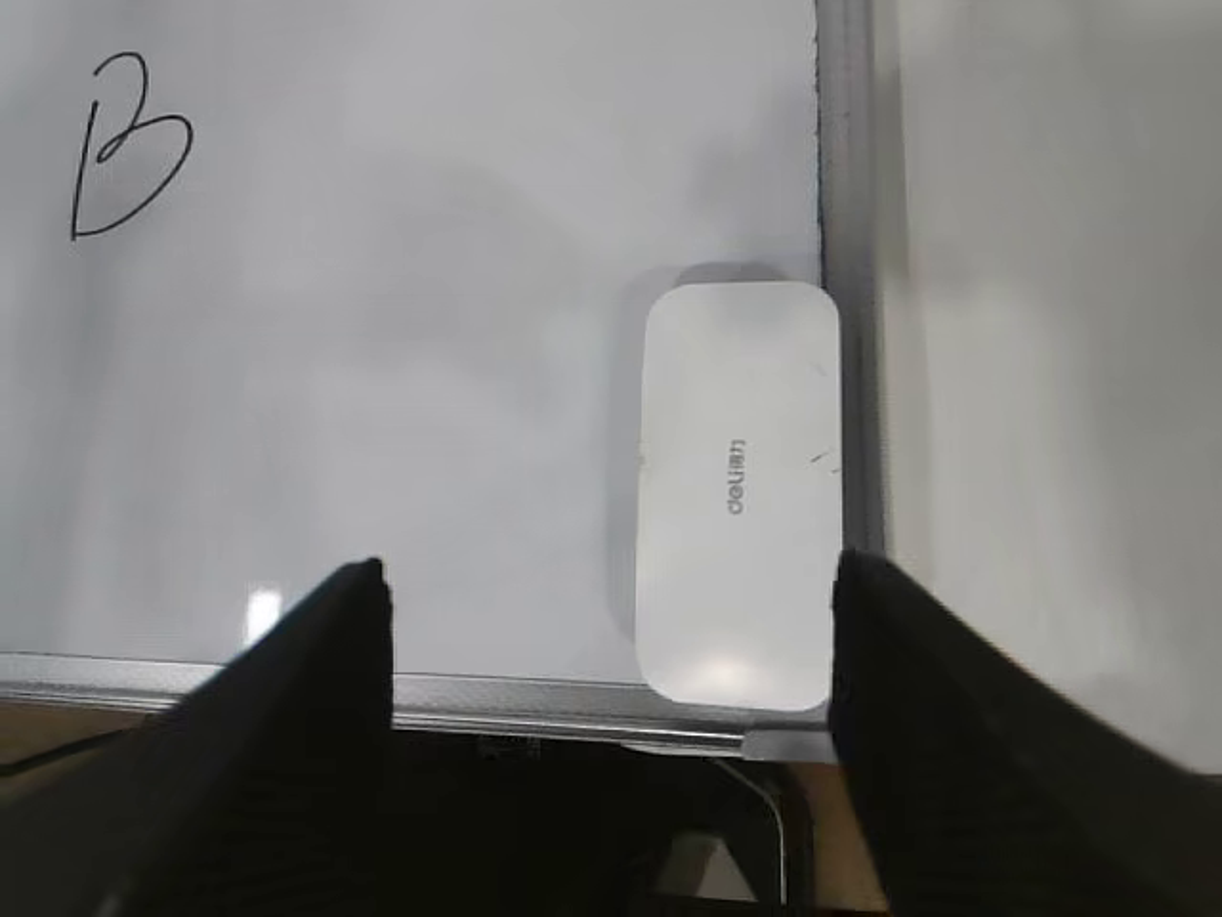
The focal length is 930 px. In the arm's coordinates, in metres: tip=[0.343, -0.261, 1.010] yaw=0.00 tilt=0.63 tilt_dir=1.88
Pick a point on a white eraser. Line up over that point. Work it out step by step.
White eraser: at (739, 530)
Spot straight below the gripper: (714, 598)
Error right in the image: about 0.008 m
Error up in the image: about 0.020 m
Image right, in the arm's axes = (cos(yaw), sin(yaw)) = (cos(0.00), sin(0.00)) = (1.000, 0.000)
Image up, in the arm's axes = (-sin(yaw), cos(yaw)) = (0.000, 1.000)
Move = error right * image right + error up * image up = 0.008 * (1.000, 0.000) + 0.020 * (0.000, 1.000) = (0.008, 0.020) m
Target = tip + move = (0.343, -0.261) + (0.008, 0.020) = (0.351, -0.241) m
Distance to move = sqrt(0.008^2 + 0.020^2) = 0.022 m
Lined up before moving (within 0.02 m)? 0.022 >= 0.02, so no
